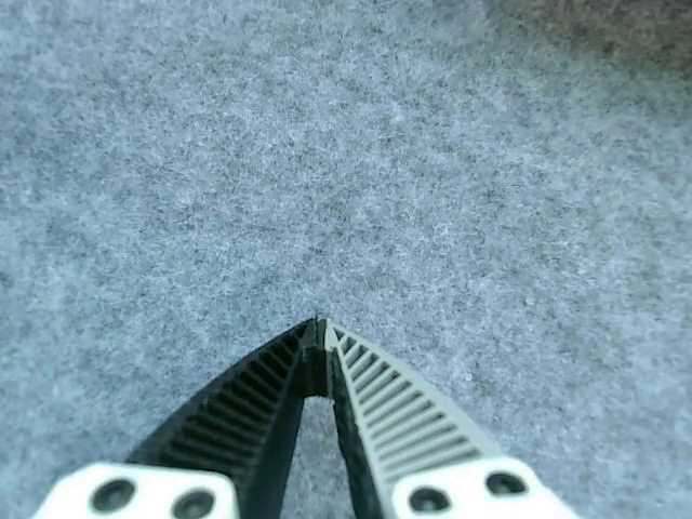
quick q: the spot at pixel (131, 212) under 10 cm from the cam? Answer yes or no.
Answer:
no
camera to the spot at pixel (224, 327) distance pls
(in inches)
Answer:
around 4.9 in
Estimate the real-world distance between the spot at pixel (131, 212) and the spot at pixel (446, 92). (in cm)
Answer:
around 8.8 cm
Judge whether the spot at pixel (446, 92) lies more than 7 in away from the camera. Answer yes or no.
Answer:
no
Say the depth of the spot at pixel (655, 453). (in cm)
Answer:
around 12.7 cm
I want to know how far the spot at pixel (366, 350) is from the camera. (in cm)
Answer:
around 11.0 cm
